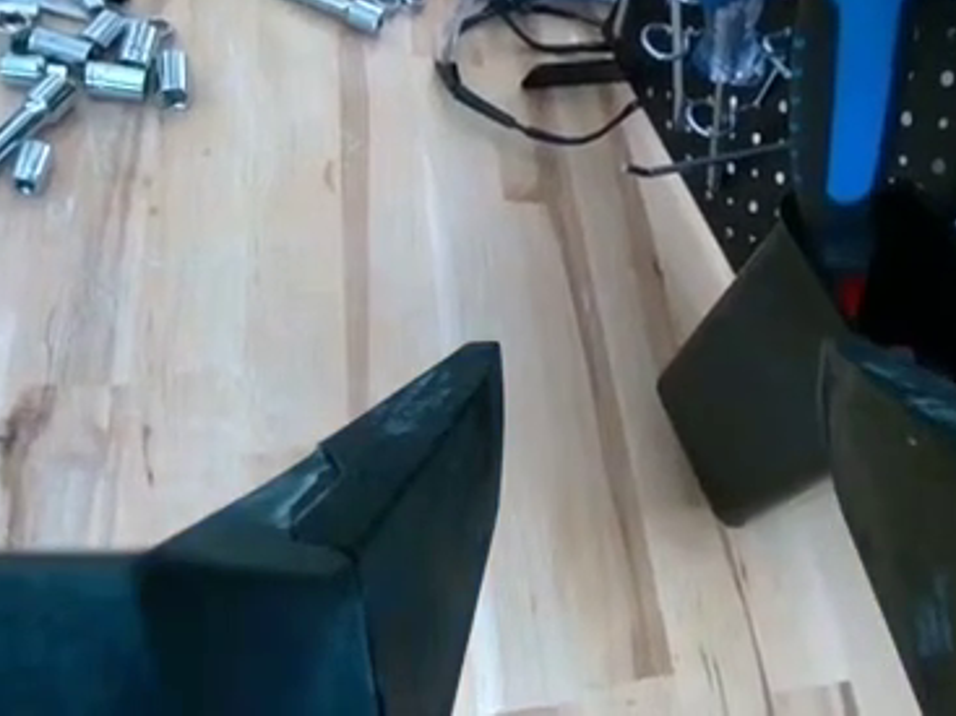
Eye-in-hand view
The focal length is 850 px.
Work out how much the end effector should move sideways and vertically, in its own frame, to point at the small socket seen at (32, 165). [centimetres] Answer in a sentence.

It's 24.8 cm left and 4.0 cm down in the gripper's frame.

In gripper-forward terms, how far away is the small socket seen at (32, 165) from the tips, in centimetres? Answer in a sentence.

I'd say 26.0 cm.

